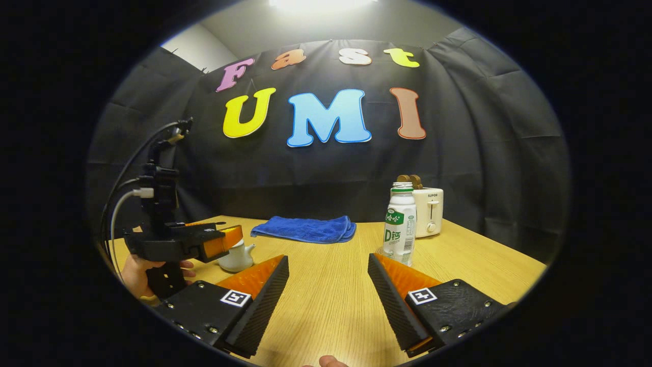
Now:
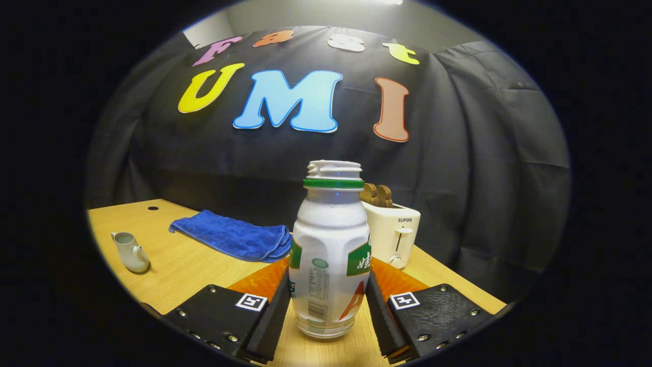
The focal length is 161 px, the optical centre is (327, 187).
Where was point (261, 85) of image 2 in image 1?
[300, 108]
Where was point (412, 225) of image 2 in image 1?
[439, 198]
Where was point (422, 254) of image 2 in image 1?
[452, 225]
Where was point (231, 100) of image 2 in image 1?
[276, 122]
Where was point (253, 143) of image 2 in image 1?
[308, 157]
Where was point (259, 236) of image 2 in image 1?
[331, 225]
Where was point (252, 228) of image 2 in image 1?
[321, 222]
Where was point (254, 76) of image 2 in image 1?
[291, 100]
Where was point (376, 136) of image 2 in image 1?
[401, 138]
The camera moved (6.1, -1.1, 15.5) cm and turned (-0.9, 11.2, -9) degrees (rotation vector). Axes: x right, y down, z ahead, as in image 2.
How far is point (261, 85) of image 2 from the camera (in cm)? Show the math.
Same point in image 1: (300, 108)
Lens distortion: too large to triangulate
Estimated depth ≈ 42.9 cm
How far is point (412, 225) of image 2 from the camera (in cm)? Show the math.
Same point in image 1: (439, 198)
Lens distortion: too large to triangulate
Estimated depth ≈ 28.1 cm
